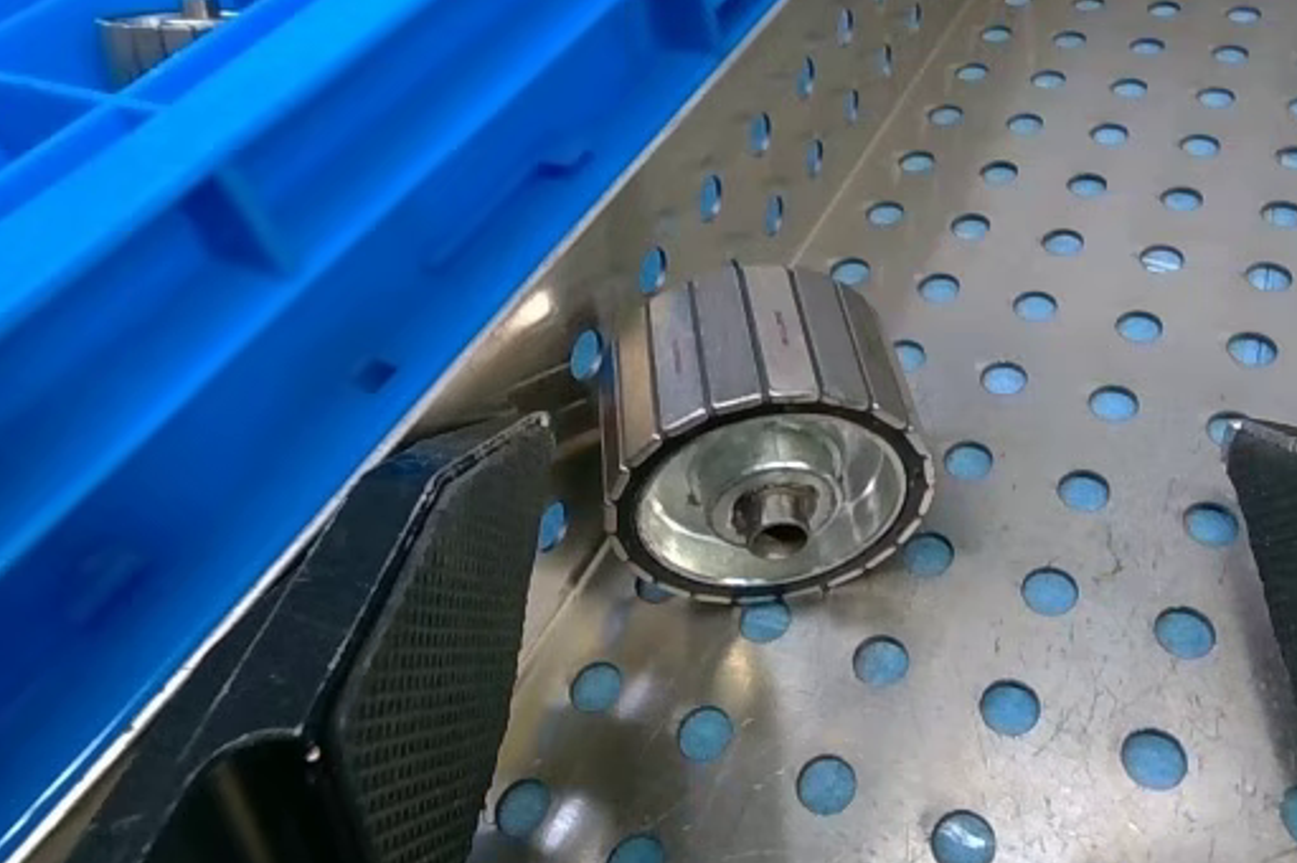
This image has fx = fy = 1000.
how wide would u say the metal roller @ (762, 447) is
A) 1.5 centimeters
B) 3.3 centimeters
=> B
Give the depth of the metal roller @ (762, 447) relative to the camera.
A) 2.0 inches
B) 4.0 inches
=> B
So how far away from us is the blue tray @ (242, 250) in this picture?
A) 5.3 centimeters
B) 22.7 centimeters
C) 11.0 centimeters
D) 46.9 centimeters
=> C
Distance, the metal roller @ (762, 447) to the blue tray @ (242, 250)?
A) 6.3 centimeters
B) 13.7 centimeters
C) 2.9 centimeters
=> A
